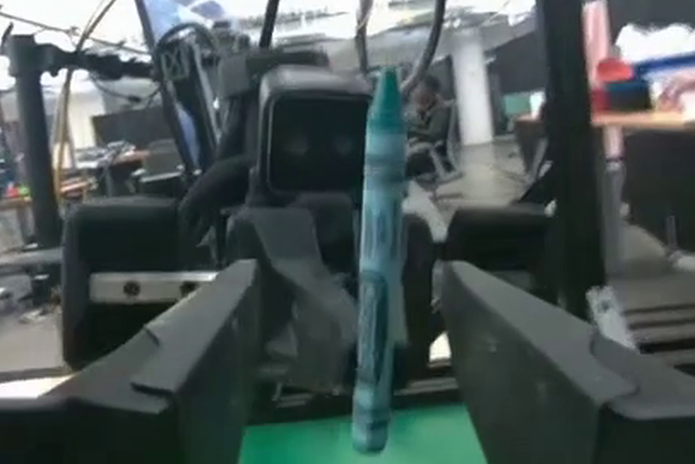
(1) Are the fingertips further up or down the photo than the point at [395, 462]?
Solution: up
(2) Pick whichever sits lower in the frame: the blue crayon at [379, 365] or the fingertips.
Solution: the blue crayon at [379, 365]
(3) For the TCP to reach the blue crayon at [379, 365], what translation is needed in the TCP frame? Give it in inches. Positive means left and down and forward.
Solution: (-0.3, +1.0, +0.3)
